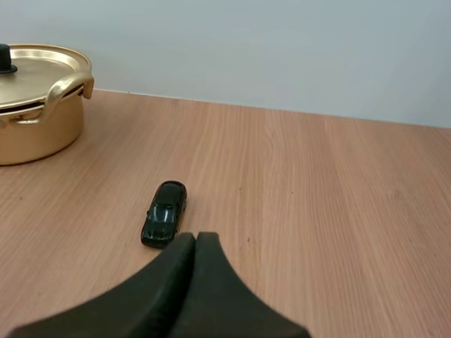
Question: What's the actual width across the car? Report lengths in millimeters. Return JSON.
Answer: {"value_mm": 28}

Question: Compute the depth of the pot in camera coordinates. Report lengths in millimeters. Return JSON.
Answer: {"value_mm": 292}

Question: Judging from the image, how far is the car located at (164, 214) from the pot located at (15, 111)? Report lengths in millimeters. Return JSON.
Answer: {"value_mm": 163}

